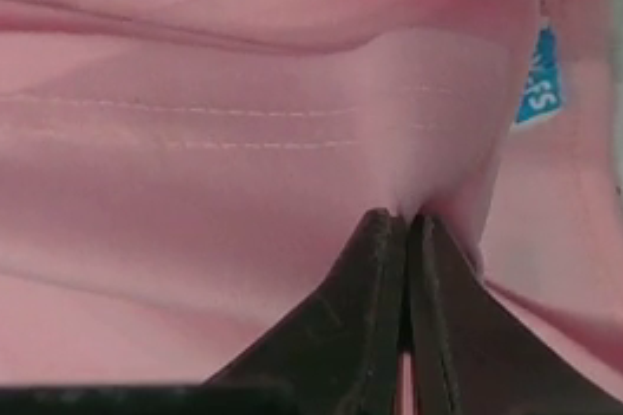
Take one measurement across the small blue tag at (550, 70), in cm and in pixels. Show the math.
Real span: about 1.8 cm
Endpoints: (537, 121), (558, 41)
Span in the image = sqrt((558 - 537)^2 + (121 - 41)^2) = 83 px
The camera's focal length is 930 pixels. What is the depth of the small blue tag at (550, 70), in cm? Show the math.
Distance = focal length * real span / span in the image = 930 * 1.8 / 83 = 20.2 cm
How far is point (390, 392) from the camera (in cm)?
8.0
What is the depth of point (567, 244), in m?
0.215
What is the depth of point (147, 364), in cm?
24.8
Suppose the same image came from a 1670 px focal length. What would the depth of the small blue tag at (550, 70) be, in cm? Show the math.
Distance = focal length * real span / span in the image = 1670 * 1.8 / 83 = 36.2 cm
